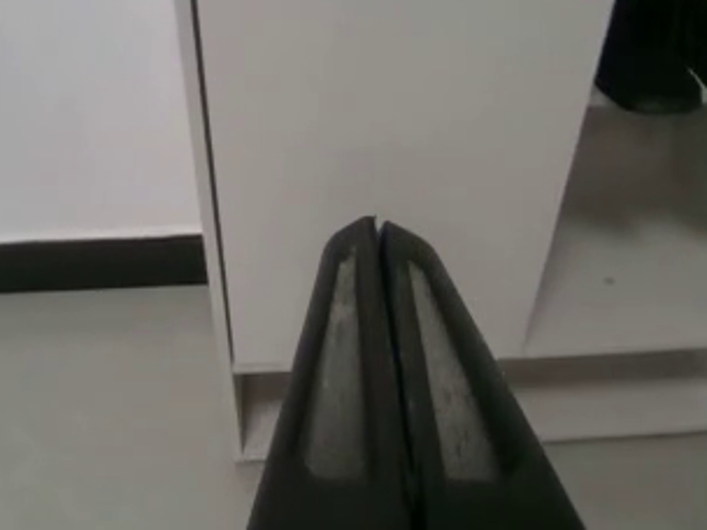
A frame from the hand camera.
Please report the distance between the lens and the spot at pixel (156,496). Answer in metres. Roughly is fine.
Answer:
0.65 metres.
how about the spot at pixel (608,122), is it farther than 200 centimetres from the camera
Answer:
No.
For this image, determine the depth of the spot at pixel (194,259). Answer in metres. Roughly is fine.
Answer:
0.81 metres.
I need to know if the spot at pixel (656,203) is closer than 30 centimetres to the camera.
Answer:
No.
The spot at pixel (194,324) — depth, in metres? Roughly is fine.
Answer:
0.79 metres.
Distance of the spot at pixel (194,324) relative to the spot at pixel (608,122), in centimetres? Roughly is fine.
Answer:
47 centimetres.
